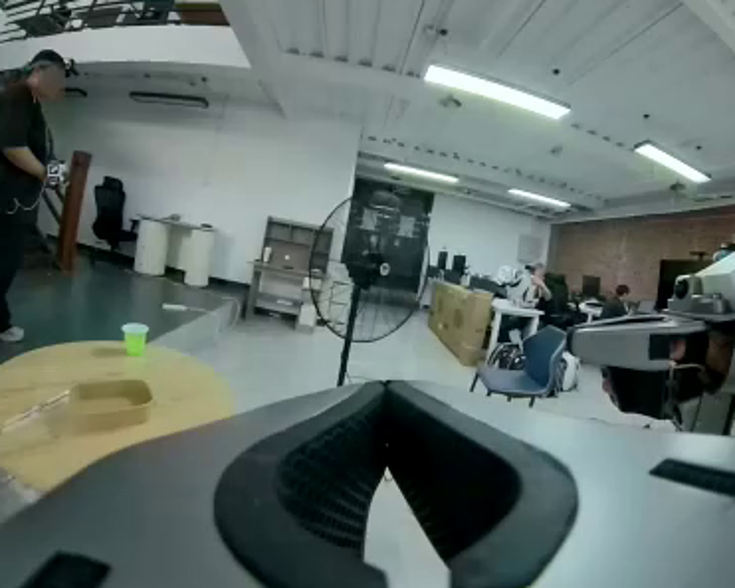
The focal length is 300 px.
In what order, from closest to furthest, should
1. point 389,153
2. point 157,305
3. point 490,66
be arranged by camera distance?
1. point 490,66
2. point 157,305
3. point 389,153

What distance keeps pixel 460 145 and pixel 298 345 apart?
11.601ft

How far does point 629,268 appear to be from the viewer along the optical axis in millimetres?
4230

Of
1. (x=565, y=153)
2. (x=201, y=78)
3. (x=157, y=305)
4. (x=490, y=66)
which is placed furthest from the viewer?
(x=565, y=153)

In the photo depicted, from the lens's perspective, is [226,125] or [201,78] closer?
[201,78]

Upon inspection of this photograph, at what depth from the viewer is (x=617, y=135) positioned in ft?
8.101

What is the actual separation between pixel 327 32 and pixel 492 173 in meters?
3.534

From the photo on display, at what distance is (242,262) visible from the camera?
383.0 cm

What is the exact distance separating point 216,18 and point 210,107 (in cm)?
127.0

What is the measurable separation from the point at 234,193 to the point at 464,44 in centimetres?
322.3

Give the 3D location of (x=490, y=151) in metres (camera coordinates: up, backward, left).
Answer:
(2.075, -3.905, -1.842)

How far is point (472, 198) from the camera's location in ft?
15.053

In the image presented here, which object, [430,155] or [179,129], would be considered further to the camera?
[430,155]

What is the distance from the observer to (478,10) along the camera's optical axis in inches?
55.12

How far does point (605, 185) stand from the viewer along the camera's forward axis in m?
4.037

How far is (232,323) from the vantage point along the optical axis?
3239mm

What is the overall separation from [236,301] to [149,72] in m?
3.172

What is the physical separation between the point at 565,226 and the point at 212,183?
644.2 centimetres

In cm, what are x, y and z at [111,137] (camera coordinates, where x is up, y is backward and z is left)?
(208.9, -318.7, 375.8)

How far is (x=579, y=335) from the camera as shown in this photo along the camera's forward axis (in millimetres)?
207

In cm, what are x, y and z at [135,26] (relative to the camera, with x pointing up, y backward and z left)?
(278.8, -198.2, 262.8)

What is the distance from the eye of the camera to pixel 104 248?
3.449m

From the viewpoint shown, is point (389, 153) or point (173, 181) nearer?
point (173, 181)
